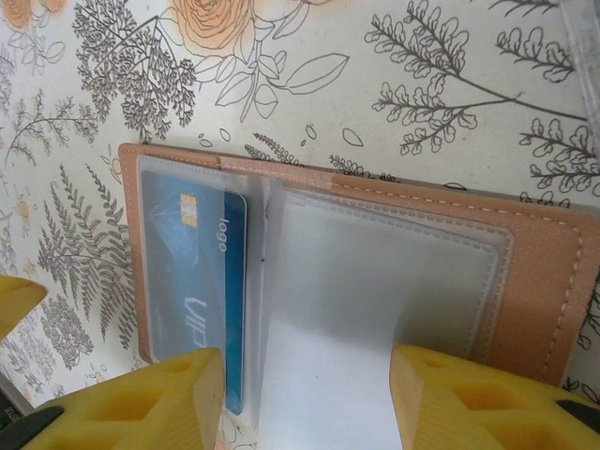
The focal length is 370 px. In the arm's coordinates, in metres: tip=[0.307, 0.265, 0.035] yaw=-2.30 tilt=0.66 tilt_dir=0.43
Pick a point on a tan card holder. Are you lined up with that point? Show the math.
Tan card holder: at (553, 282)
Spot straight below the gripper: (342, 335)
Offset right in the picture ≈ 0.050 m
Offset up in the picture ≈ 0.026 m
Picture right, in the arm's axes = (cos(yaw), sin(yaw)) = (cos(-2.30), sin(-2.30)) = (-0.666, -0.746)
Picture up, in the arm's axes = (-sin(yaw), cos(yaw)) = (0.746, -0.666)
Move = offset right · picture right + offset up · picture up = 0.050 · (-0.666, -0.746) + 0.026 · (0.746, -0.666) = (-0.014, -0.055) m
Goal = tip + move = (0.307, 0.265) + (-0.014, -0.055) = (0.293, 0.210) m
Distance to move = √((-0.014)² + (-0.055)²) = 0.057 m
Lined up (within 0.02 m)? 0.057 ≥ 0.02, so no
